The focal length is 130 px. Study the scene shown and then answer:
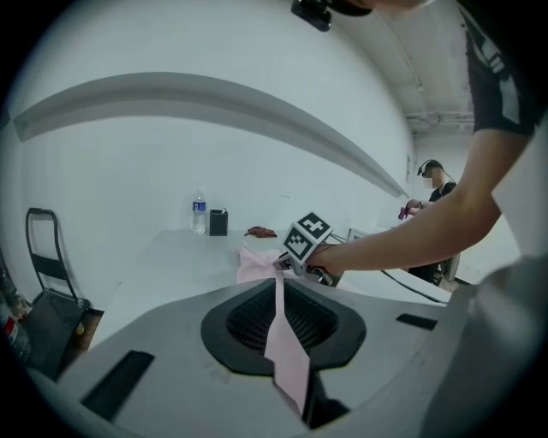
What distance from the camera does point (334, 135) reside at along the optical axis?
767 millimetres

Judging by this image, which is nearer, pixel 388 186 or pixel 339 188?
pixel 339 188

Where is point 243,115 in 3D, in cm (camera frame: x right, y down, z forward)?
(-17.9, -56.3, 58.9)

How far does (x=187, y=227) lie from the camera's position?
1.975 ft

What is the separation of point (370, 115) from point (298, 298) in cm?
155.6

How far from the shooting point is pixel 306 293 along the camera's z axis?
0.270 ft

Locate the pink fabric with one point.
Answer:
[285, 352]

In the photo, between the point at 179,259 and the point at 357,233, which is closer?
the point at 179,259

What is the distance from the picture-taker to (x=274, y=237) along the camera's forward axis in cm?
71.5

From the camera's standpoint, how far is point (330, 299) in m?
0.070

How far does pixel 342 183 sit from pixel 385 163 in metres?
0.695

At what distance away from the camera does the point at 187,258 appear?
373 millimetres

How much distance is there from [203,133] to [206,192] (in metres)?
0.301

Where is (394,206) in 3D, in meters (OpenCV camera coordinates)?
(2.197, -0.214, 1.907)

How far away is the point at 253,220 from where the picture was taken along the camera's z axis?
0.769 m

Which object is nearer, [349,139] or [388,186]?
[349,139]

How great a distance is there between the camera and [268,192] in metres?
0.768

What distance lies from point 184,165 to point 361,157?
54.18 inches
